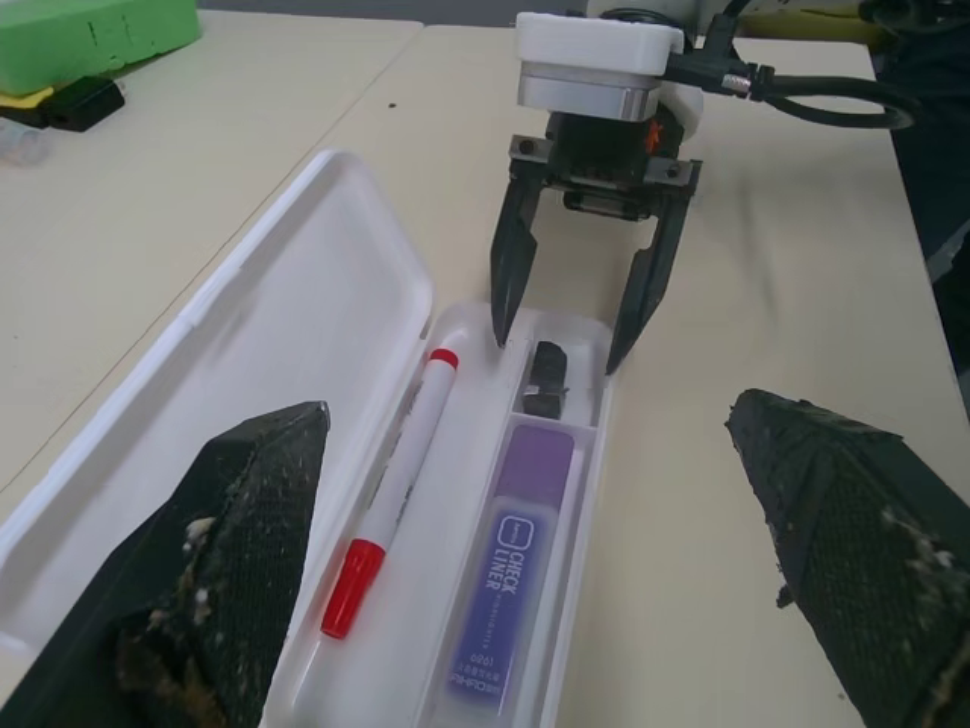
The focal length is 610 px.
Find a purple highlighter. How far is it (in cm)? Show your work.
Pixel: (510, 560)
Edges: (467, 572), (539, 589)
Size in pixels = sqrt((539 - 467)^2 + (589 - 572)^2) = 74 px
Real size: about 2.7 cm
Depth = focal length * real size / size in pixels = 610 * 2.7 / 74 = 22.3 cm
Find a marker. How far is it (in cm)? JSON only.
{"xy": [379, 527], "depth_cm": 22.8}
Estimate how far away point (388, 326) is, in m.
0.277
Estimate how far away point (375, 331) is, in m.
0.265
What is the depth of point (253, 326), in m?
0.201
